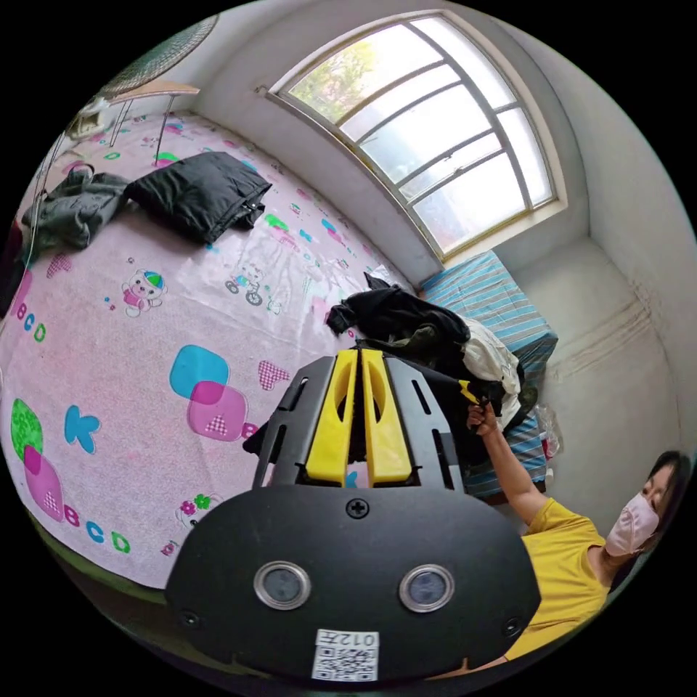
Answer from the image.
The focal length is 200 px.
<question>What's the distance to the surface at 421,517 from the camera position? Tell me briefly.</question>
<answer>I'd say 4.4 cm.</answer>
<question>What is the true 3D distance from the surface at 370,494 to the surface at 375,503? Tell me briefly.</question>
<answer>~0.3 cm</answer>
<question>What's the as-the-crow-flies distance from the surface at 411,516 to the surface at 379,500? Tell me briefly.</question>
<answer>1.0 cm</answer>
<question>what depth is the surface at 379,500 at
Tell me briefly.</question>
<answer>Around 4.9 cm.</answer>
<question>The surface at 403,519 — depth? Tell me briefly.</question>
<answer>The surface at 403,519 sits about 4.4 cm away.</answer>
